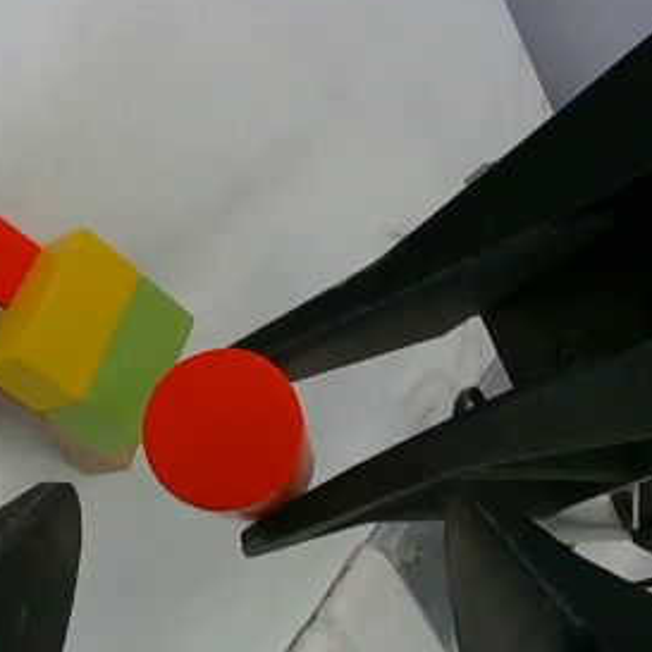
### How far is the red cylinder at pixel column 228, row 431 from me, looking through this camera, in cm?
14.2

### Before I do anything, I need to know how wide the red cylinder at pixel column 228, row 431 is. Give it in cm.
2.5

